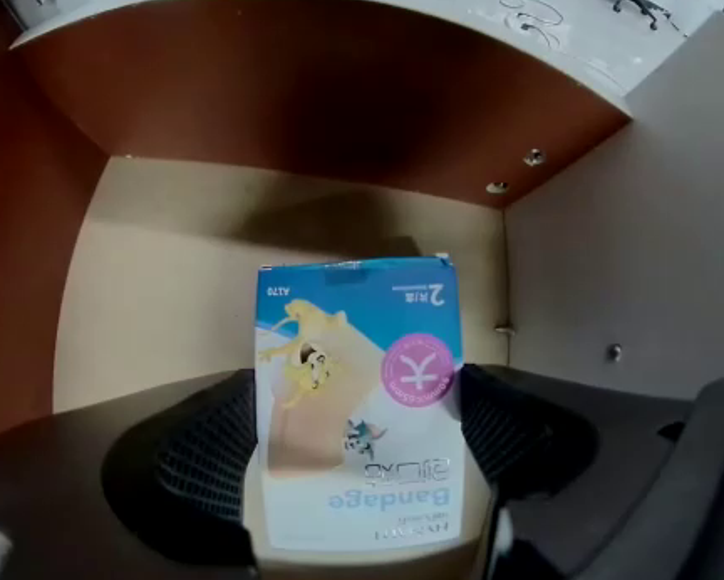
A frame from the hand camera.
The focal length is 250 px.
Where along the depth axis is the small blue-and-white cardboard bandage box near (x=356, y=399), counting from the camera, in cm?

8.2

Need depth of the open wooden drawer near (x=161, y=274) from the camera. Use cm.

12.5

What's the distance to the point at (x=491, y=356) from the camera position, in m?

0.159

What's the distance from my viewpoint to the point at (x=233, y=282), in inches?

5.2

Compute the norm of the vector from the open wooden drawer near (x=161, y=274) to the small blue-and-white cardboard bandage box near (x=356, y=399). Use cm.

13.0

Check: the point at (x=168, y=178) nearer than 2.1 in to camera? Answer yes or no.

No.

